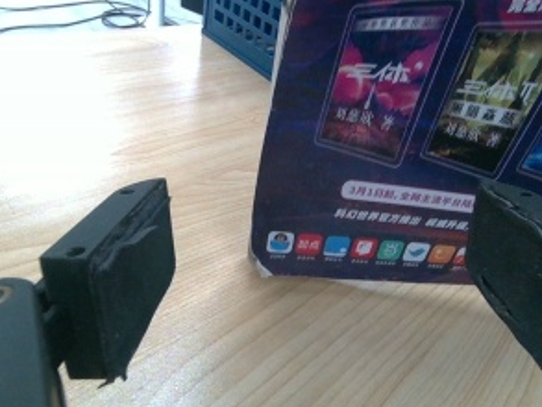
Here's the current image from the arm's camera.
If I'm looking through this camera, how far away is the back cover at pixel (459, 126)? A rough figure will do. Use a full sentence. The back cover at pixel (459, 126) is at a depth of 0.17m.
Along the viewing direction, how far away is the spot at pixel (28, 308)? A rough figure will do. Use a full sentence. In camera coordinates, the spot at pixel (28, 308) has a depth of 0.06m.
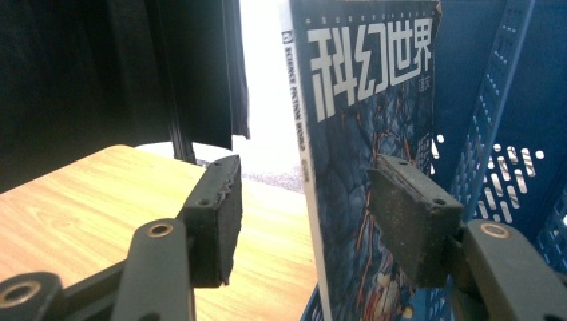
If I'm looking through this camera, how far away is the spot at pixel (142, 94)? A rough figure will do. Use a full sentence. The spot at pixel (142, 94) is at a depth of 1.43m.
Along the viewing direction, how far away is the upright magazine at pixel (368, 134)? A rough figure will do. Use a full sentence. In camera coordinates, the upright magazine at pixel (368, 134) has a depth of 0.15m.
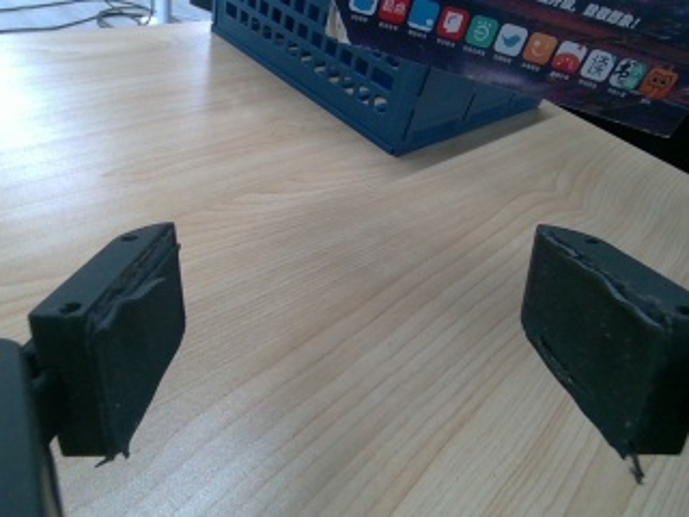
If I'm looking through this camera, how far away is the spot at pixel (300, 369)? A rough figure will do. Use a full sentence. The spot at pixel (300, 369) is at a depth of 0.21m.
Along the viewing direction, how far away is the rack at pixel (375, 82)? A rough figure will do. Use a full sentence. In camera coordinates, the rack at pixel (375, 82) has a depth of 0.35m.
